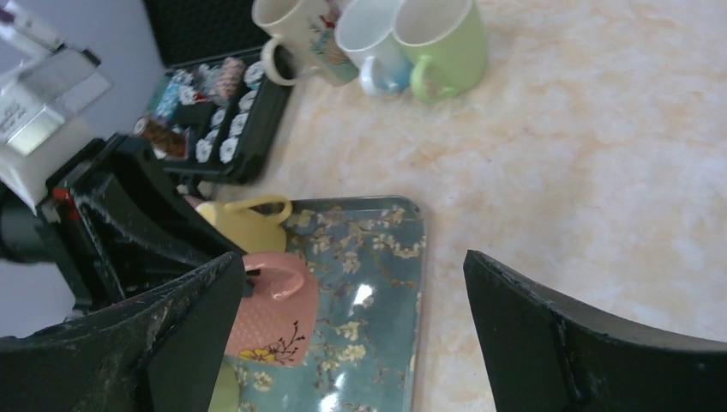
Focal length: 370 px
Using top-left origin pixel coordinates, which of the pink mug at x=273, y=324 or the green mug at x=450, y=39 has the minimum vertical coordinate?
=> The green mug
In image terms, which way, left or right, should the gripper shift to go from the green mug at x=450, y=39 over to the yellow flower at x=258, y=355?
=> Left
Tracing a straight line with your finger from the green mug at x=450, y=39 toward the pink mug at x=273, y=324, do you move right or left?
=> Left
